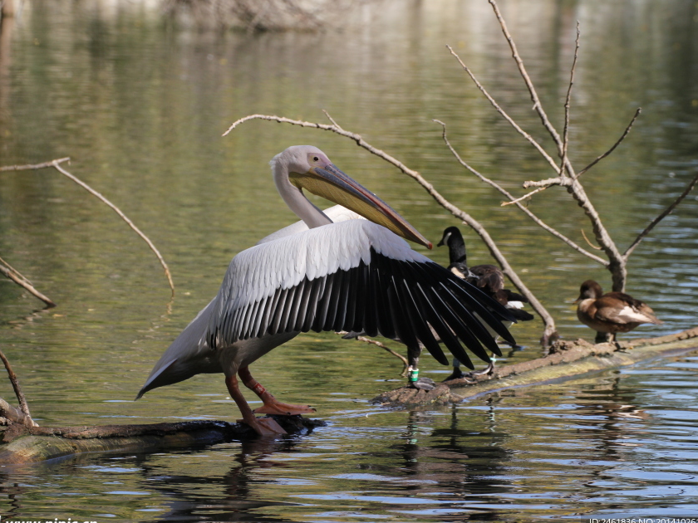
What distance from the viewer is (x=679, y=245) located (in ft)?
69.3

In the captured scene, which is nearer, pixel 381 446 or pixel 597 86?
pixel 381 446

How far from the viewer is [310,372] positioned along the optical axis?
41.4 ft

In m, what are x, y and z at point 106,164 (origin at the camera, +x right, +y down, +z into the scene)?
(-3.00, -1.20, 27.10)

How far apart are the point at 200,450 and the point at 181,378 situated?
25.5 inches

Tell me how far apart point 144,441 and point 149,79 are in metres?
35.6

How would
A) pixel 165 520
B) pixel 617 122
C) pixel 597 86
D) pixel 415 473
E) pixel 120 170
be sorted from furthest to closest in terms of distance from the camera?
1. pixel 597 86
2. pixel 617 122
3. pixel 120 170
4. pixel 415 473
5. pixel 165 520

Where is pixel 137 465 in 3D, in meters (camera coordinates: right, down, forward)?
(-0.85, 0.82, 8.82)

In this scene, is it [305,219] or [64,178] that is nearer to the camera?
[305,219]

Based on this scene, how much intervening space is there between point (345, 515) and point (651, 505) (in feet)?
3.91

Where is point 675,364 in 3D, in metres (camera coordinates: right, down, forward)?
(1.99, 0.62, 13.32)

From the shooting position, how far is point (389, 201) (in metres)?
24.1

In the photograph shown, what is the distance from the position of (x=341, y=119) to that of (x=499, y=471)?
26.7m

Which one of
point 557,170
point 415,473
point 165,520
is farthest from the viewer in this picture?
point 557,170

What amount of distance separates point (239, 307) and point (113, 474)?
819 mm

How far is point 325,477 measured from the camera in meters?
8.70

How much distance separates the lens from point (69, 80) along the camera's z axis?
4302 cm

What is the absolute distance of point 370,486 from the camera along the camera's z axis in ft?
27.9

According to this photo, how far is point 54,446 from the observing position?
855 cm

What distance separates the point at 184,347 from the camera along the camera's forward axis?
945cm

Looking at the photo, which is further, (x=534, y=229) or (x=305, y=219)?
(x=534, y=229)

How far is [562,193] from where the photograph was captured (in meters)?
26.6

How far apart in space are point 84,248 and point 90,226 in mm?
1849
